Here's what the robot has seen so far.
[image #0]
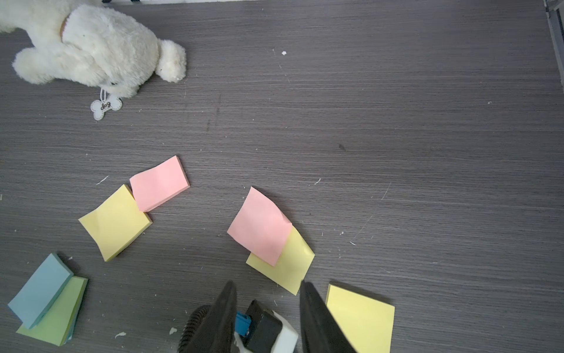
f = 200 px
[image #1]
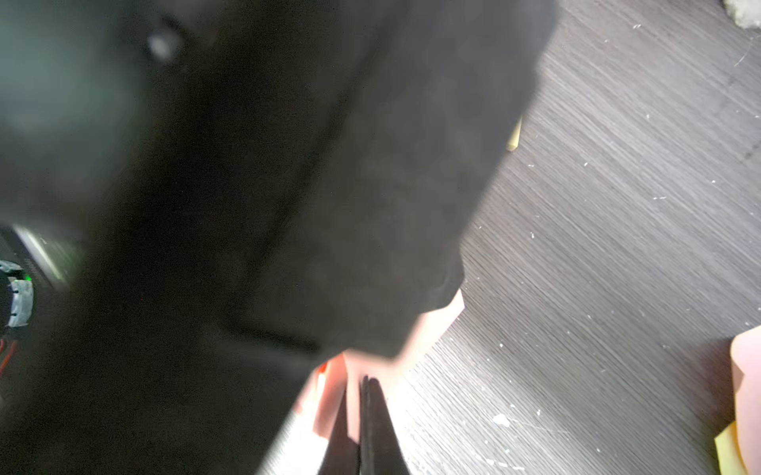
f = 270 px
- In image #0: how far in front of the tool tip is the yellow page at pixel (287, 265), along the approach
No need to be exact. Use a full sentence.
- Looking down the gripper's axis, the fingertips are behind the yellow page at pixel (287, 265) by 5 inches.
